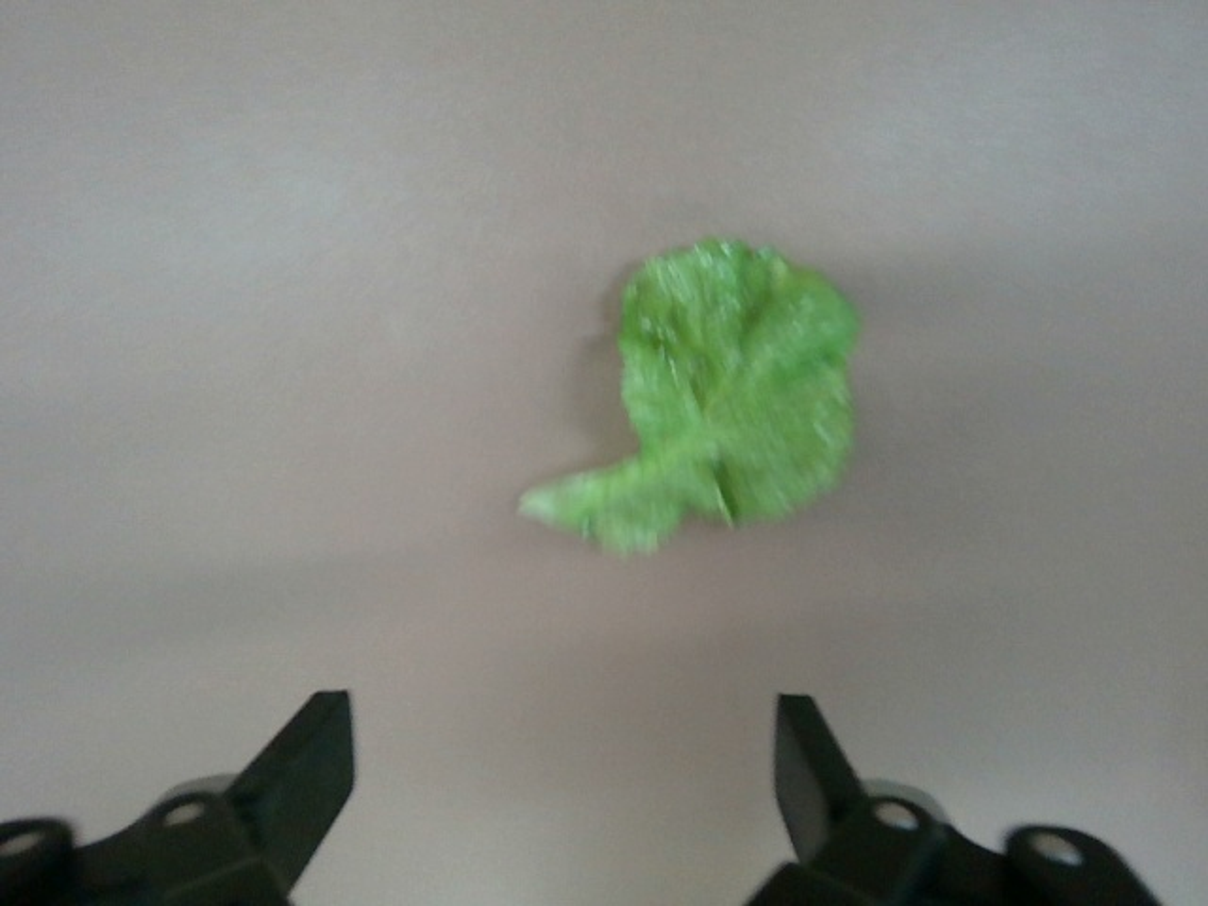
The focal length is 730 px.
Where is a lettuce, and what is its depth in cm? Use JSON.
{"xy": [737, 335], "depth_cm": 32.2}
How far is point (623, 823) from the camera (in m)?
0.398
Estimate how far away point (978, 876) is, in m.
0.099
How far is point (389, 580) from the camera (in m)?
0.350
